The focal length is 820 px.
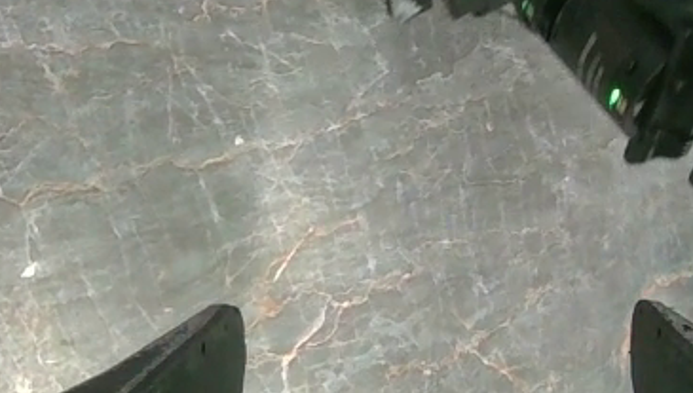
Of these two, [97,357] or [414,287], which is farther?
[414,287]

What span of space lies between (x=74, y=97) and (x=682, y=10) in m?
0.231

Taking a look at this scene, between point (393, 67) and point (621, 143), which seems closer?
point (393, 67)

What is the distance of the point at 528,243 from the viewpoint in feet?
1.645

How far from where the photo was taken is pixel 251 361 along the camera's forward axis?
1.245ft

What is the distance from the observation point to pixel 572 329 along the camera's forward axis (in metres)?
0.525

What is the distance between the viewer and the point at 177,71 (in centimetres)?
36.6

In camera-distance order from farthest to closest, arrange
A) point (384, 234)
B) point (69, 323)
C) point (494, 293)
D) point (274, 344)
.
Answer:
point (494, 293) > point (384, 234) > point (274, 344) > point (69, 323)

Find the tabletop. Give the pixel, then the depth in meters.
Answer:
(6, 101), 0.323 meters

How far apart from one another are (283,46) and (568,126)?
223 millimetres

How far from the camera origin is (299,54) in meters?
0.404

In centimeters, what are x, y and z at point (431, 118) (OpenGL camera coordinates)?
(4.8, 4.3, -45.6)

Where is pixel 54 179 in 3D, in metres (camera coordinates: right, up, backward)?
(-0.111, 0.006, -0.331)

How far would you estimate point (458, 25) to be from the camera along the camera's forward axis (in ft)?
1.549

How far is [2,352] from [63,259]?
0.040m

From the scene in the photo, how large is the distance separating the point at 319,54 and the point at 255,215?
0.289 feet

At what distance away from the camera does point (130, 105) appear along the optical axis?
35.2 cm

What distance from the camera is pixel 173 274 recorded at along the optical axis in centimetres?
36.0
